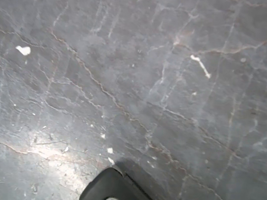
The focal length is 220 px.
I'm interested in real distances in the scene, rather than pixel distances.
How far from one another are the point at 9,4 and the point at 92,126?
10.2cm

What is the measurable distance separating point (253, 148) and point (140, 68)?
74mm

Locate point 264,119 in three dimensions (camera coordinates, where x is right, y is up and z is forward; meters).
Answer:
(0.068, -0.010, 0.120)

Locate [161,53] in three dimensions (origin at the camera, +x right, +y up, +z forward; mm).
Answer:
(16, 25, 133)

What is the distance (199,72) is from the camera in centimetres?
12.8

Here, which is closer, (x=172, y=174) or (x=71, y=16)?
(x=172, y=174)

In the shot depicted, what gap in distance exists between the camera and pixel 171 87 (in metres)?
0.130

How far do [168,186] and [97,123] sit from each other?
56 mm

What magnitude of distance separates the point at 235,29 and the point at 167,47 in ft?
0.119

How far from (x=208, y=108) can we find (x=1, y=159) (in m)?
0.142

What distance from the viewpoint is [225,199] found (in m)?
0.117

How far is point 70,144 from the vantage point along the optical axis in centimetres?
13.7

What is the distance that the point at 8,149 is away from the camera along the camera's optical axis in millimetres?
144

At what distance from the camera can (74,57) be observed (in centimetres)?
14.2

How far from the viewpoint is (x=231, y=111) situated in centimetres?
12.3

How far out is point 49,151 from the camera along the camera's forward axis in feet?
0.455

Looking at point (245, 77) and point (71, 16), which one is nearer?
point (245, 77)

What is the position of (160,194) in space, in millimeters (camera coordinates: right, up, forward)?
(15, -52, 123)

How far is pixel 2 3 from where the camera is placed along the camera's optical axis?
0.511 feet

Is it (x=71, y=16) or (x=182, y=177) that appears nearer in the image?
(x=182, y=177)

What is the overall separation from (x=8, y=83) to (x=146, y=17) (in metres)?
0.103
